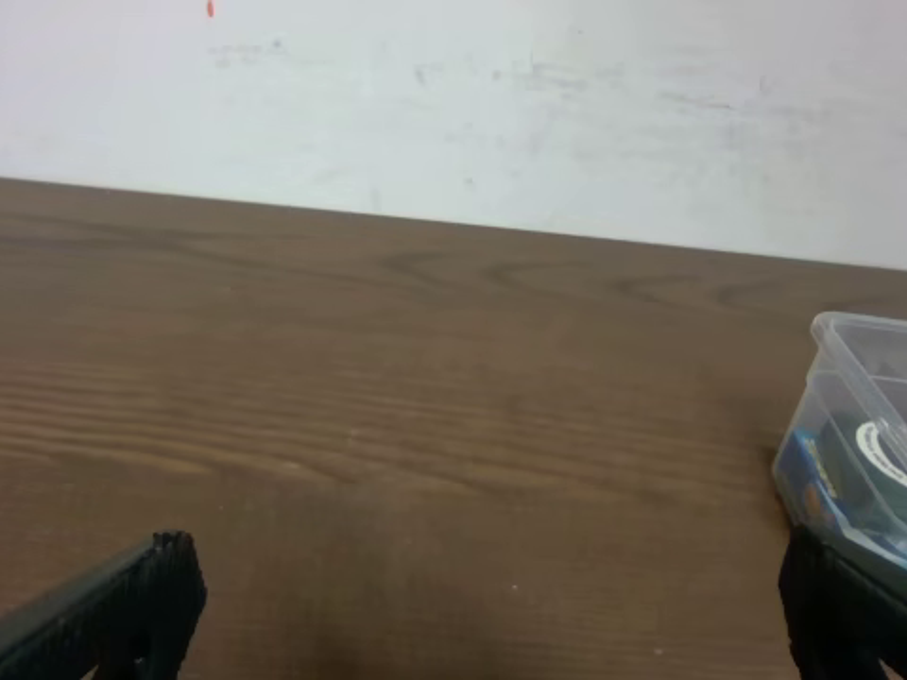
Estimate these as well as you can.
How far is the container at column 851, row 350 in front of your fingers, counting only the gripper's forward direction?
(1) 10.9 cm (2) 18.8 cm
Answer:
2
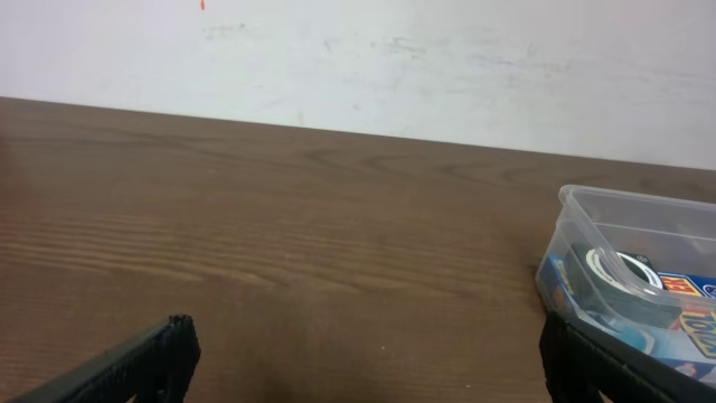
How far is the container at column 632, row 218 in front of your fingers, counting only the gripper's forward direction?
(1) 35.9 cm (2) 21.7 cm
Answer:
2
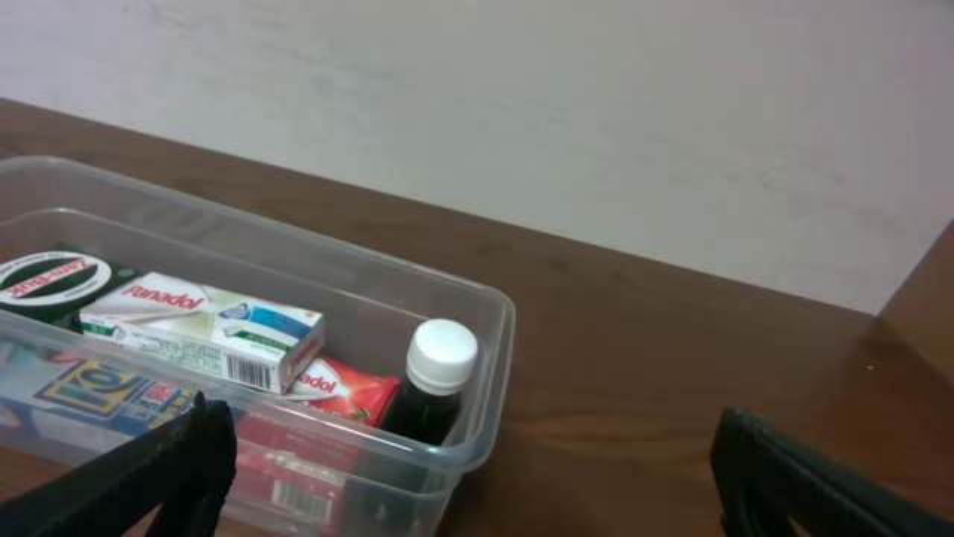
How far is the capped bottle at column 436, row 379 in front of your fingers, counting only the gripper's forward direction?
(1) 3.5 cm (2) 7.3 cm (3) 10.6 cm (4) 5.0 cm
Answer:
3
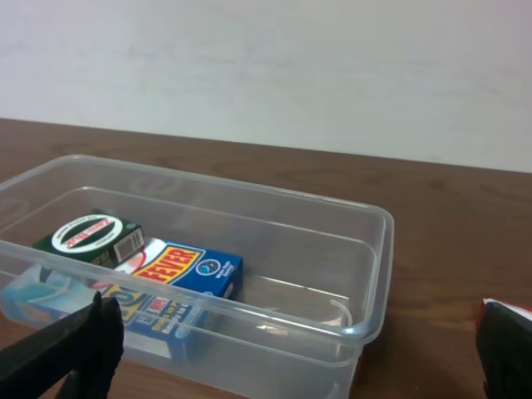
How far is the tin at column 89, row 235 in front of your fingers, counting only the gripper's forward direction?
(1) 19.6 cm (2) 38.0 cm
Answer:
1
